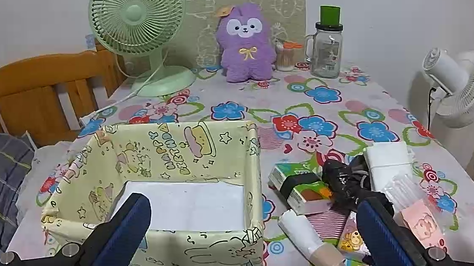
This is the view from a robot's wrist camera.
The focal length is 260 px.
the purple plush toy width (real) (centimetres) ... 12.0
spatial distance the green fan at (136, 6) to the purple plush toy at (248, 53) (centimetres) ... 28.9
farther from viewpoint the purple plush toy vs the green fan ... purple plush toy
